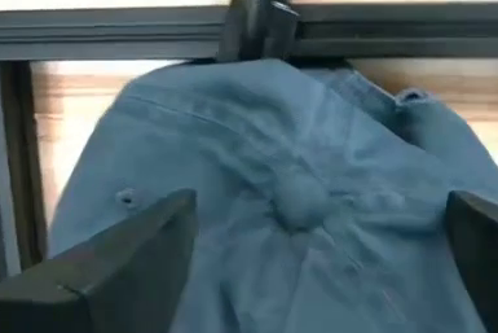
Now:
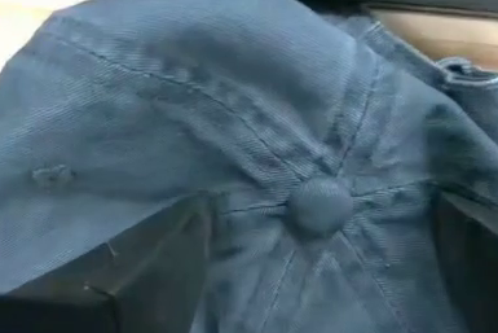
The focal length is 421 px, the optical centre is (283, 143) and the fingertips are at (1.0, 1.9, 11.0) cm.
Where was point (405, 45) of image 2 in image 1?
[376, 89]
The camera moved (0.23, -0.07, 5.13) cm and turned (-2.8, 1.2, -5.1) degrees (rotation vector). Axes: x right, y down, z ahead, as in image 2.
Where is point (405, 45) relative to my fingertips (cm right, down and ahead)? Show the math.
In image 1: (376, 89)
Lens distortion: small
Without the rotation = (376, 89) rotated by (2.8, -1.2, 5.1) degrees = (373, 76)
Parallax in x = 373 - 405 = -32 px
Pixels from centre = 373 - 283 = 90 px
Depth = (focal length × move right - pixels from centre × move ahead) / parallax = (421 × 0.23 - 90 × 5.13) / (-32) = (96.83 - 461.7) / (-32) = -364.87 / (-32) = 11.4 cm
Right of the camera = (x - centre x) × depth / focal length = (405 - 283) × 11.4 / 421 = 3.3 cm
Down from the camera = (y - centre y) × depth / focal length = (45 - 143) × 11.4 / 421 = -2.7 cm
From the fingertips = (right, down, depth) - fingertips = (3.3, -2.7, 11.4) - (1.0, 1.9, 11.0) = (2.3, -4.6, 0.4) cm
Would the fingertips close on that exact spot? no
